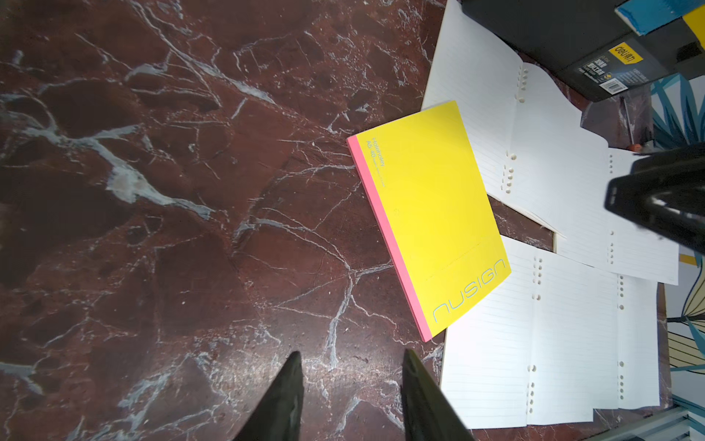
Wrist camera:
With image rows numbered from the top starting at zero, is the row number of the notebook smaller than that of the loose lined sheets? Yes
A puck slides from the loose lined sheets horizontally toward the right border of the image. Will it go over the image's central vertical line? No
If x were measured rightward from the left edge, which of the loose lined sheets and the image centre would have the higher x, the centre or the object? The object
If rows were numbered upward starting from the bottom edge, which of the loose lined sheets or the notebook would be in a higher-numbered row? The notebook
